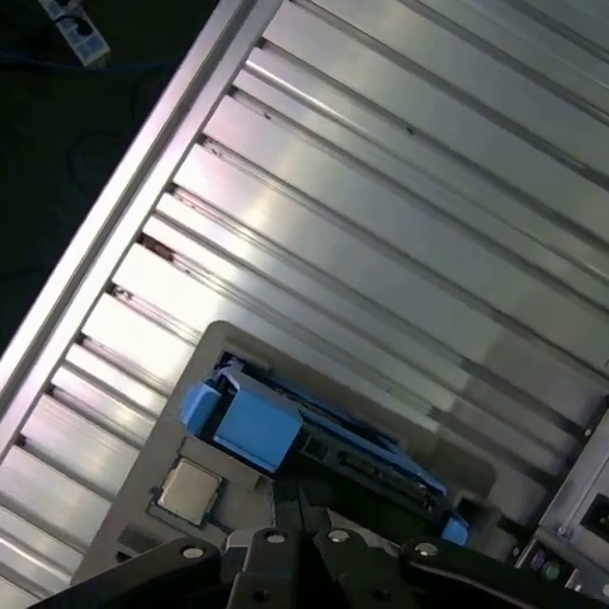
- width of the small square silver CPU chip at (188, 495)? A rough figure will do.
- I'd put it at 3 centimeters.
